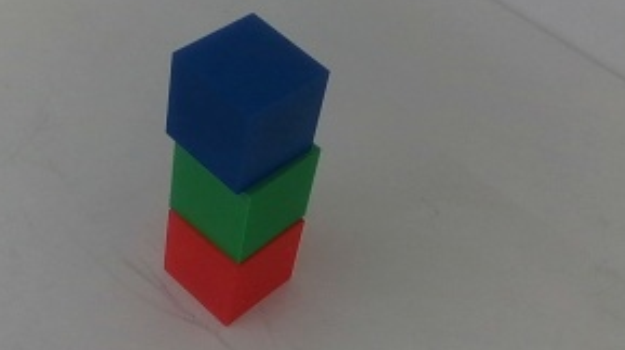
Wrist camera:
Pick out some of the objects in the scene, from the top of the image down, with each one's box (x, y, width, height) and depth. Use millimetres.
- blue cube: [167, 15, 162, 177]; 412 mm
- green cube: [171, 145, 149, 116]; 452 mm
- red cube: [164, 210, 141, 114]; 490 mm

